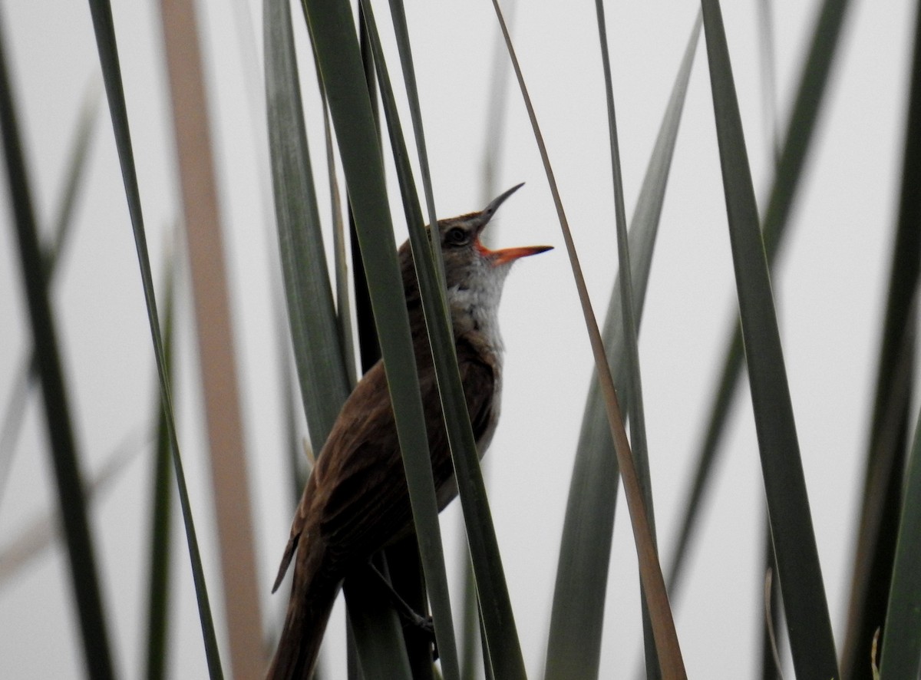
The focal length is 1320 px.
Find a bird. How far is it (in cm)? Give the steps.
Position in the image: (369, 439)
Opposite edges: (270, 678), (520, 184)
Size in the image = √((520 - 270)² + (678 - 184)²) = 554 px
True size ≈ 17.0 cm
Distance from the camera = focal length · true size / size in the image = 1320 · 17.0 / 554 = 40.5 cm
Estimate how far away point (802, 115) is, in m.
0.288
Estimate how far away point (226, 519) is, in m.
0.309
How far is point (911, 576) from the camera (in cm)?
24.6
